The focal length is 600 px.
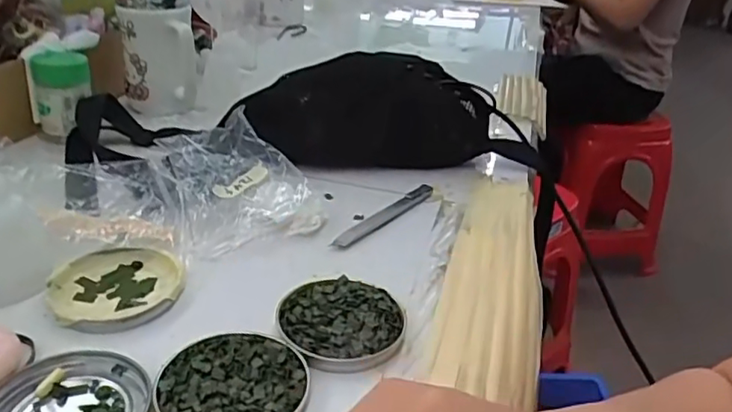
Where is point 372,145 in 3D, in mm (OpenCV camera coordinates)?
(7, -63, 626)

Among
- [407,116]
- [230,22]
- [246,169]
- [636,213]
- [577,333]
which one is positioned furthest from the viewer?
[636,213]

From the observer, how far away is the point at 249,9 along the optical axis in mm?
1131

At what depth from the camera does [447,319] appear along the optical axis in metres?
0.385

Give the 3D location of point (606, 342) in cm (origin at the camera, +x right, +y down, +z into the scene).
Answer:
(74.5, 42.1, 185.9)

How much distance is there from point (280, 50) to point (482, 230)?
0.797 m

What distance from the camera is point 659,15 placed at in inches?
61.32

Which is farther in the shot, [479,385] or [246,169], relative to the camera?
[246,169]

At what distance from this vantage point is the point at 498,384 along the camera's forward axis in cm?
34.4

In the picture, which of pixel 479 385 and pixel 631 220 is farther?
pixel 631 220

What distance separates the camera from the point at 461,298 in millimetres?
403

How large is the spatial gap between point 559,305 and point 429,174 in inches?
34.18

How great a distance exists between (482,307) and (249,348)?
0.156m

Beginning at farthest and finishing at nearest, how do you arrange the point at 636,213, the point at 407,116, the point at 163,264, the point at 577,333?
the point at 636,213, the point at 577,333, the point at 407,116, the point at 163,264

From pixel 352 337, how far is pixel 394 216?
0.168 m

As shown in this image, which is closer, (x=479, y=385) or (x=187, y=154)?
(x=479, y=385)

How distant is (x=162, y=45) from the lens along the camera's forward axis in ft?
2.067

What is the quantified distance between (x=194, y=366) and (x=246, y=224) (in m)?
0.147

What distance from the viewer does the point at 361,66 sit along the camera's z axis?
22.52 inches

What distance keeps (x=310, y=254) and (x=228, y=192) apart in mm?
87

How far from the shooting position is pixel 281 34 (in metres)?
1.136

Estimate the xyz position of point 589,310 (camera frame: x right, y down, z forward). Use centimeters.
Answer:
(66.3, 30.9, 178.1)

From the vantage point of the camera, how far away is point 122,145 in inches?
23.52
